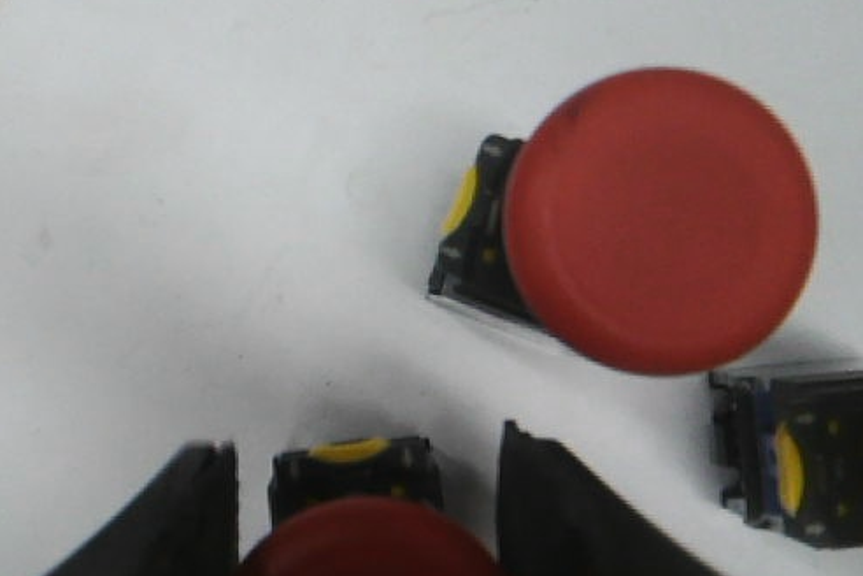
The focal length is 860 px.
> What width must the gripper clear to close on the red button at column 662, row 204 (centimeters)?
3.8
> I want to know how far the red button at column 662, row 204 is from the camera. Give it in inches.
4.1
